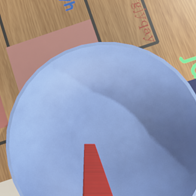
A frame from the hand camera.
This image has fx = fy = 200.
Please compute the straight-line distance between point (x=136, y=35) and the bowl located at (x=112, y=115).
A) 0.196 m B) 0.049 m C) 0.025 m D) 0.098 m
D)
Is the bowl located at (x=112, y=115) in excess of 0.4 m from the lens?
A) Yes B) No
B)
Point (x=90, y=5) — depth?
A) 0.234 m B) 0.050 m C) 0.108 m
A)
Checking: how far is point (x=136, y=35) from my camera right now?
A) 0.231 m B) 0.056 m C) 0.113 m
A)
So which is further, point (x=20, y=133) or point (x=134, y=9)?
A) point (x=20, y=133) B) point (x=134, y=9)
B)
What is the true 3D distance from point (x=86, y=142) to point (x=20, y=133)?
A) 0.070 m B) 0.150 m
A)
